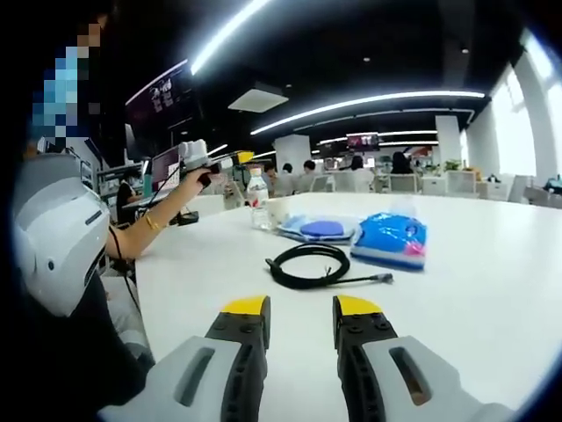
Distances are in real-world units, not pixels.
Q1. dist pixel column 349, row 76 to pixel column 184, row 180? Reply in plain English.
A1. Measured in 3D, the distance from pixel column 349, row 76 to pixel column 184, row 180 is 385.6cm.

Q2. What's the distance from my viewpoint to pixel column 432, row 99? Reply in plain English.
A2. The range from the camera to pixel column 432, row 99 is 328.7cm.

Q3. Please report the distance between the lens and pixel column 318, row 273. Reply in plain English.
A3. Relative to the camera, pixel column 318, row 273 sits at a depth of 27.3cm.

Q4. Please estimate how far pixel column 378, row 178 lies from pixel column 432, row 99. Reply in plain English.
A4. The distance of pixel column 378, row 178 from pixel column 432, row 99 is about 323.5cm.

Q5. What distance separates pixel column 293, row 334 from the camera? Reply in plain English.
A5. Looking through the camera, pixel column 293, row 334 is about 15.8cm away.

